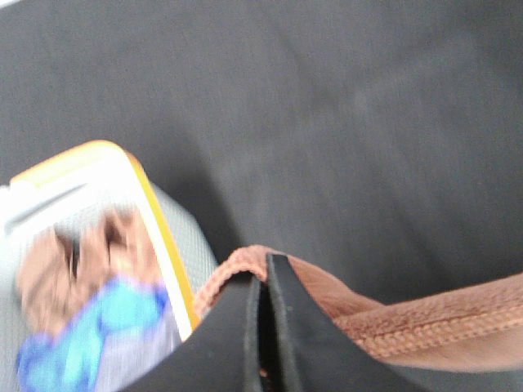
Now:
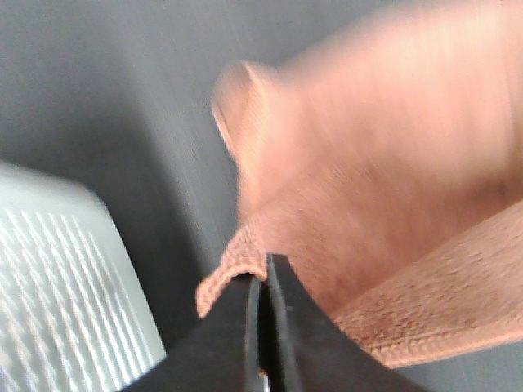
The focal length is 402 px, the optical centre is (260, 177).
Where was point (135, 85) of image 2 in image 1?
[212, 179]
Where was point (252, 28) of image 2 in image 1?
[270, 148]
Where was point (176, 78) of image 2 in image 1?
[233, 174]
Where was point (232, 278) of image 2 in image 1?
on the gripper
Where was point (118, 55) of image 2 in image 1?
[203, 166]
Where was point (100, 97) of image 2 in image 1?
[194, 187]
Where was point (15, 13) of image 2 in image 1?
[150, 149]
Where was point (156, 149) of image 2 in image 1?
[224, 209]
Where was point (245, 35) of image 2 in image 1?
[267, 151]
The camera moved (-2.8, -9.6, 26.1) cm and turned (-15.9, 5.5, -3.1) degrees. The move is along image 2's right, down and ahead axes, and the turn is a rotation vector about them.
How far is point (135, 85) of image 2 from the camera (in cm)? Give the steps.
In image 1: (212, 179)
Lens distortion: small
Without the rotation = (212, 179) rotated by (15.9, -5.5, 3.1) degrees = (172, 60)
Shift in x = 172 - 135 = 37 px
Pixels from centre = 172 - 260 = -88 px
Depth = (focal length * move right - pixels from centre * move ahead) / shift = (402 * (-2.8) - (-88) * 26.1) / 37 = (-1125.6 - (-2296.8)) / 37 = 1171.2 / 37 = 31.7 cm
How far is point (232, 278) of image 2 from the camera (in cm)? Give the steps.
In image 1: it moves with the camera, so can't triangulate
Depth ~ 10.0 cm
